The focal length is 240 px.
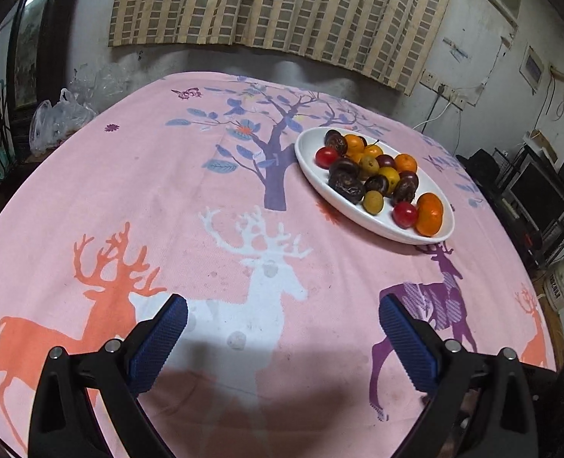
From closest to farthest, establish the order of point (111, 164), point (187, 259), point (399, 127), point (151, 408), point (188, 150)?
point (151, 408), point (187, 259), point (111, 164), point (188, 150), point (399, 127)

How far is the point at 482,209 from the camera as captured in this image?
0.393 meters

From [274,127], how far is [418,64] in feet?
2.781

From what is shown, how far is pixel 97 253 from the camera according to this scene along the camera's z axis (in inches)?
6.03

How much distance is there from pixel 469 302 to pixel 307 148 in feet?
0.998

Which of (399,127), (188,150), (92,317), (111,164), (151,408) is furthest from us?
(399,127)

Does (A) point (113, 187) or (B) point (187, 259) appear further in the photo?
(A) point (113, 187)

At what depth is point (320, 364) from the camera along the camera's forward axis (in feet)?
0.484

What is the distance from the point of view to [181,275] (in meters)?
0.167

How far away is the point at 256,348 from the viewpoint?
14.6 centimetres

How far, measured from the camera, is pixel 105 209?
182 mm

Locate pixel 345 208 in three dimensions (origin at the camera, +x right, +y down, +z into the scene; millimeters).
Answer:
(63, -21, 226)

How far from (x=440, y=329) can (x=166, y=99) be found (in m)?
0.560

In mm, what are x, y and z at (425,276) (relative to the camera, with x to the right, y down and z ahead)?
(164, 54, 228)

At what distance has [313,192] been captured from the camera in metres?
0.263

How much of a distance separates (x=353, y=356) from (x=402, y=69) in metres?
1.067

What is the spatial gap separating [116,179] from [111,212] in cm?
5.1

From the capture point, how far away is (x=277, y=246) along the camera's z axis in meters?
0.211

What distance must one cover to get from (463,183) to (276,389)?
61.8 centimetres

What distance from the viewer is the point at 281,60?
32.79 inches

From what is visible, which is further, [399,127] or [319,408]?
[399,127]

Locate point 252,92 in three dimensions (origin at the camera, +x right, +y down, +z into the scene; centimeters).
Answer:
(-6.8, -31.2, 47.1)
